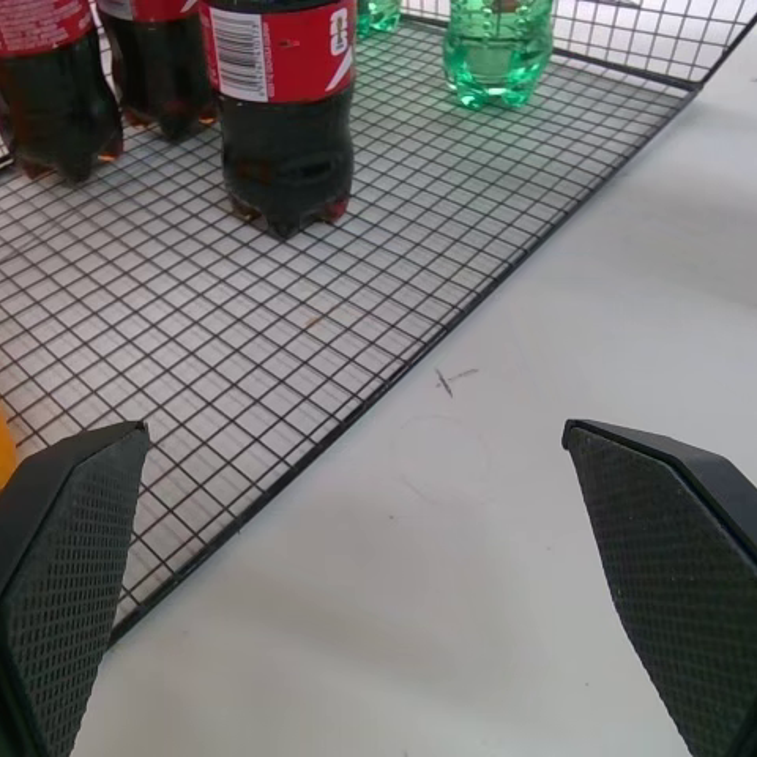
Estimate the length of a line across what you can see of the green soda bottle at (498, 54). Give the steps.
Real size ≈ 5.7 cm
Endpoints: (443, 54), (549, 54)
Size in the image = 549 − 443 = 106 px
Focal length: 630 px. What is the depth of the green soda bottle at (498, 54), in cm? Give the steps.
Depth = focal length × real size / size in the image = 630 × 5.7 / 106 = 33.9 cm
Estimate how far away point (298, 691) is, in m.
0.16
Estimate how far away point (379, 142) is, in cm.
34.7
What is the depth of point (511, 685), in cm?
15.8
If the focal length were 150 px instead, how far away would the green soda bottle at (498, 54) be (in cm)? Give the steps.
Depth = focal length × real size / size in the image = 150 × 5.7 / 106 = 8.1 cm
